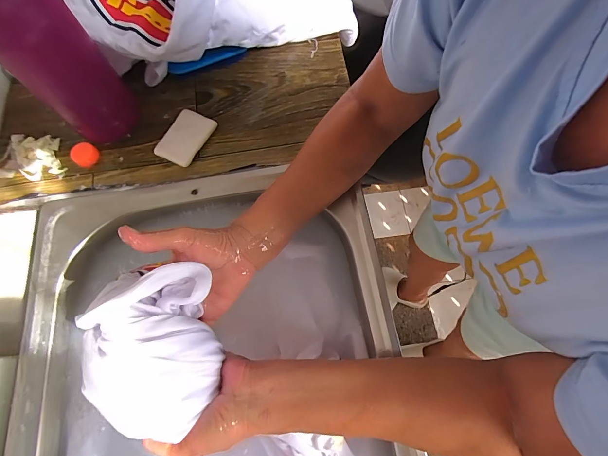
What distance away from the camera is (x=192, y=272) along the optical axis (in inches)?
10.61

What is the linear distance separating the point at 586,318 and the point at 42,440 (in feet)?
1.562

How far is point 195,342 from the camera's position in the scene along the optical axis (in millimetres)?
257

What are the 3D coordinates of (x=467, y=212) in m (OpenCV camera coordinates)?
(0.130, -0.013, 0.245)

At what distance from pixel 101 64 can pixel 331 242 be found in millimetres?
348

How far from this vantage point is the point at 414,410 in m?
0.249

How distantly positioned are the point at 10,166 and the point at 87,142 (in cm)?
10.8

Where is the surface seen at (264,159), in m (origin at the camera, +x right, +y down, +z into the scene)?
(-0.052, -0.091, 0.406)

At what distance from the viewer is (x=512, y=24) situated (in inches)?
6.00

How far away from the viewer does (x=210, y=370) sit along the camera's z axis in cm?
26.3

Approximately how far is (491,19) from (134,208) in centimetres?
39.4

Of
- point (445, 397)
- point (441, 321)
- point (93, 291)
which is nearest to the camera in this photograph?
point (445, 397)

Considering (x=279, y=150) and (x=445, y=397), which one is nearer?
(x=445, y=397)

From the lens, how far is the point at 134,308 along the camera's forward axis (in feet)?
0.816

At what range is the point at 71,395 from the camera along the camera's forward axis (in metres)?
0.341

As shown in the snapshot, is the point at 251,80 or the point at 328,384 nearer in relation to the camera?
the point at 328,384

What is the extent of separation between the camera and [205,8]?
0.352 meters

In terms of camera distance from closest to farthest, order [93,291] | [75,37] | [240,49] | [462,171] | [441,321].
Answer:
1. [462,171]
2. [75,37]
3. [93,291]
4. [240,49]
5. [441,321]

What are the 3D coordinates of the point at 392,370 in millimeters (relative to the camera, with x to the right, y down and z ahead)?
(79, 127, 276)

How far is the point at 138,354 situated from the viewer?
0.237 meters

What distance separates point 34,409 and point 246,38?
492mm

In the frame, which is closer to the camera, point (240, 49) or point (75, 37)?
point (75, 37)

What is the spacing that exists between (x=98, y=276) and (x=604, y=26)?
485 millimetres
